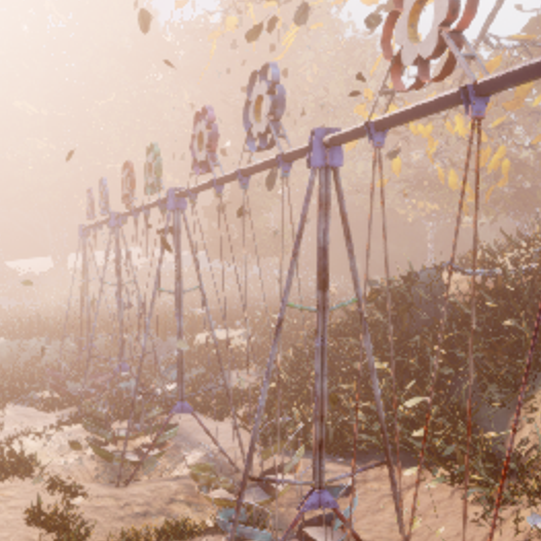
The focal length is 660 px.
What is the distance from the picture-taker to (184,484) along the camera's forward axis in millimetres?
13785

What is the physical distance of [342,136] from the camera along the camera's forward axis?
319 inches

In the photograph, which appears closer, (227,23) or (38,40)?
(227,23)

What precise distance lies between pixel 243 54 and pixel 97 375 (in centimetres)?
4465

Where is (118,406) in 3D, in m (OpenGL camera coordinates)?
(-4.81, -4.27, -20.11)

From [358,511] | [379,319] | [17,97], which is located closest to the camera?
[358,511]

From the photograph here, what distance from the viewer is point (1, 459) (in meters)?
15.1

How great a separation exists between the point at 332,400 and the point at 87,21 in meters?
73.2

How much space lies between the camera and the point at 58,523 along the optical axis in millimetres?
10943

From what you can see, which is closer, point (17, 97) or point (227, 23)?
point (227, 23)

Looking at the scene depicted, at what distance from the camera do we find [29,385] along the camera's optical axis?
76.3 ft

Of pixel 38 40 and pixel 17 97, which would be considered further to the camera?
pixel 38 40

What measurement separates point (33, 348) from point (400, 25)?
90.9ft

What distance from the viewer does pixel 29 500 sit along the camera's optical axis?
12.4m

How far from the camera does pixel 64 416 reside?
20.4 metres

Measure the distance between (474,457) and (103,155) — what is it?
71.6m

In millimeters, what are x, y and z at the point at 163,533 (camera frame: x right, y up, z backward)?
(-1821, -4583, -10815)

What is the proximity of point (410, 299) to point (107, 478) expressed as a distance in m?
8.91

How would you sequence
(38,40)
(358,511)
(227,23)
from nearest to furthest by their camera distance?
1. (358,511)
2. (227,23)
3. (38,40)

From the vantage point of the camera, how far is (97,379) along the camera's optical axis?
22.9 m

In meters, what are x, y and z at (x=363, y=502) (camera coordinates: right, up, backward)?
(1.90, -4.89, -13.87)

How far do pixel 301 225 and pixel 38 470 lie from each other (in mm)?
9779

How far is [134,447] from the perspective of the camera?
17.7 meters
